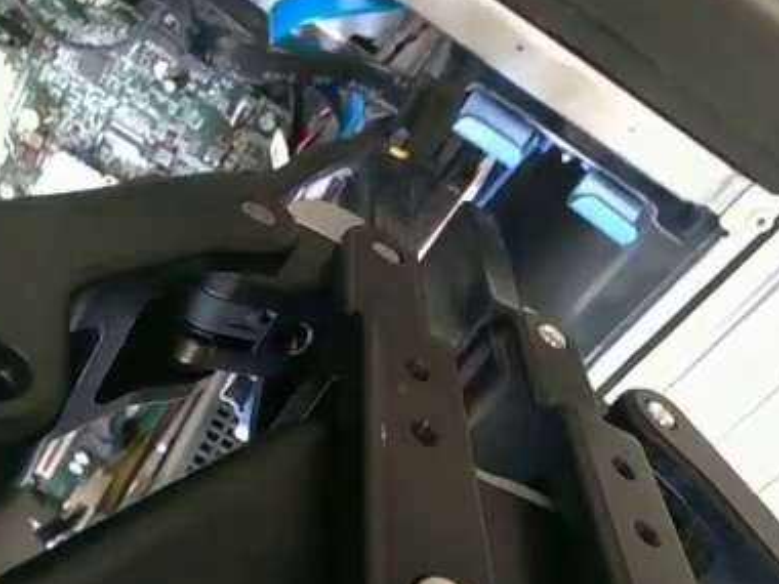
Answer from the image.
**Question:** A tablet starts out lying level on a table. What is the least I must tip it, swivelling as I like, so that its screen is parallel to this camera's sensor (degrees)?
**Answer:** 33

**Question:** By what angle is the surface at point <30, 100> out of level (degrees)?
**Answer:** 4

